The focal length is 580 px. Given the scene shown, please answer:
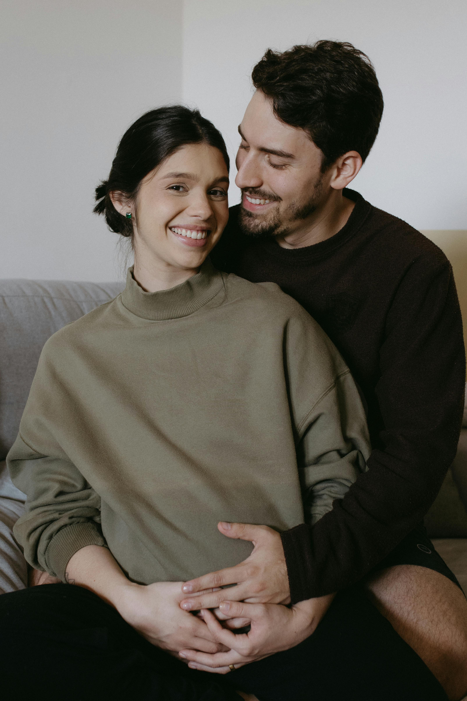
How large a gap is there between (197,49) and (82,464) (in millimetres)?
2515

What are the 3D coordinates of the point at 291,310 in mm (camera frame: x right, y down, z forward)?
(117, -80, 1163)

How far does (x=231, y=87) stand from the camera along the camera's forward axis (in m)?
2.84

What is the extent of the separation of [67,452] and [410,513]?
661mm

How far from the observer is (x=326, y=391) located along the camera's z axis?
43.1 inches

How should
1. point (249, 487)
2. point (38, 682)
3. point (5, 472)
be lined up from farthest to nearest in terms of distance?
1. point (5, 472)
2. point (249, 487)
3. point (38, 682)

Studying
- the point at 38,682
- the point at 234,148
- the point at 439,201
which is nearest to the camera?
the point at 38,682

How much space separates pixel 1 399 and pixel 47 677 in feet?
2.98

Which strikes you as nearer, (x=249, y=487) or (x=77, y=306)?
(x=249, y=487)

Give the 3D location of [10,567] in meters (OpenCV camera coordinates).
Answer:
(-0.48, 0.46, 1.23)

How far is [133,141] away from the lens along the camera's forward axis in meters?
1.17

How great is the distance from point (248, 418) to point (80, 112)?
1.95 meters

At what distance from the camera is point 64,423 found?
1.11m

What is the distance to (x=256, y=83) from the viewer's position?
140 cm

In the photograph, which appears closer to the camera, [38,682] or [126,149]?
[38,682]

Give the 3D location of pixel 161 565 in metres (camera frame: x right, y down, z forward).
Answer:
(-0.13, 0.38, 1.02)

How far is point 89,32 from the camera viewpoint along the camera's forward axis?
2496 mm

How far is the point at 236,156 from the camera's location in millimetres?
1425

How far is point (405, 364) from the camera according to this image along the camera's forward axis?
1223mm

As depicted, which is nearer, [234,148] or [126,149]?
[126,149]

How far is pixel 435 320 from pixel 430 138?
4.51ft

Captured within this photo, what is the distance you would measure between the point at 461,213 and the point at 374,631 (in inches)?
71.5

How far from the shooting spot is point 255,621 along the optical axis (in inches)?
36.9
